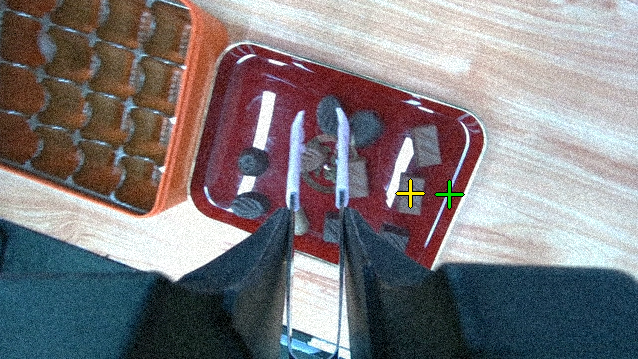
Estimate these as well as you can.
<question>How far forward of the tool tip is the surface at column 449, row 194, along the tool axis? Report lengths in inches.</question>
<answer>3.5</answer>
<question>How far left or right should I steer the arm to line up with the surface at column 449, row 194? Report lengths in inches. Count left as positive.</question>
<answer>-4.7</answer>
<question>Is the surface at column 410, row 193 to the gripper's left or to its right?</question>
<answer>right</answer>
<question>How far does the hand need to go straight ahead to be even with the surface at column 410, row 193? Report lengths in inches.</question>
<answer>3.4</answer>
